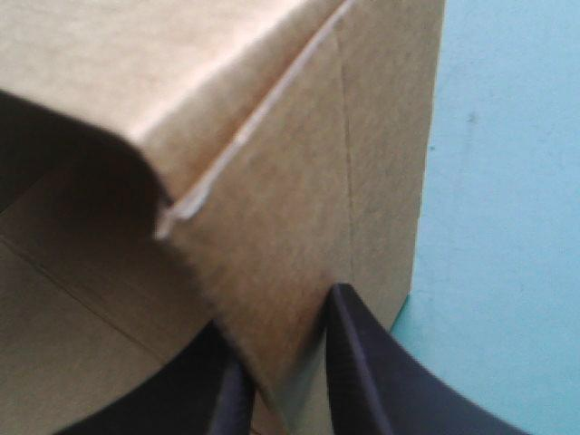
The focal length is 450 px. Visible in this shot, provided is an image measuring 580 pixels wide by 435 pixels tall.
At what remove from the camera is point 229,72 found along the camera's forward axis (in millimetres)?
56

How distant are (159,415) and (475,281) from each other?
0.686 feet

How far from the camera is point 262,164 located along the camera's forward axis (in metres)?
0.063

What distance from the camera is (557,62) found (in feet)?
1.050

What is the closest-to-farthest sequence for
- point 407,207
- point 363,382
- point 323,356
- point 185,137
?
point 185,137 < point 363,382 < point 323,356 < point 407,207

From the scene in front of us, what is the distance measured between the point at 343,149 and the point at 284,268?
0.087ft

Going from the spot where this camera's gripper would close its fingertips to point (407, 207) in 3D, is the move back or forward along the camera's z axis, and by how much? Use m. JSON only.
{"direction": "forward", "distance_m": 0.040}

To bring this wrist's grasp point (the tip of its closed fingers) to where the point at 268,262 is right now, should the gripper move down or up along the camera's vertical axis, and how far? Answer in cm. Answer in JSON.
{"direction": "up", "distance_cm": 2.1}

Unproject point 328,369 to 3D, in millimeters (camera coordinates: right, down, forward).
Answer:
(10, 43, 111)

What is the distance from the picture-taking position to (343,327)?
94 mm

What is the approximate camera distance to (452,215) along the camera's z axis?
26.2 centimetres

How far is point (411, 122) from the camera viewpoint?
128 mm

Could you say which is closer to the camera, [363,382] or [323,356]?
[363,382]

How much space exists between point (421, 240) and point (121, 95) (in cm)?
22.6

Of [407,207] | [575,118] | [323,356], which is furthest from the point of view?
[575,118]

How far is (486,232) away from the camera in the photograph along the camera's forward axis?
0.252 metres

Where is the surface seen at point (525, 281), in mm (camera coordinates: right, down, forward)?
(121, 44, 232)

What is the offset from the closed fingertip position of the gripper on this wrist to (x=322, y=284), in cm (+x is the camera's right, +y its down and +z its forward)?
(0.6, -1.2, -2.1)

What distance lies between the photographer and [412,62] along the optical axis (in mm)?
109

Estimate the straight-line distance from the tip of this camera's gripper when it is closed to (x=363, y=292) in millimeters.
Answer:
29

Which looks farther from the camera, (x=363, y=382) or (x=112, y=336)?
(x=112, y=336)

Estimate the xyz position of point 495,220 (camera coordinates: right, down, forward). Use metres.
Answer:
(0.117, 0.014, 0.255)

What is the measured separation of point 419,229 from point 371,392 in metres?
0.199

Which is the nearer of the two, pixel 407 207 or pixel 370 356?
pixel 370 356

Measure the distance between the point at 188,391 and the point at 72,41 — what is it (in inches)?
2.19

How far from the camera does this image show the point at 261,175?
6.4cm

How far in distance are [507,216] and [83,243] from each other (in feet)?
0.782
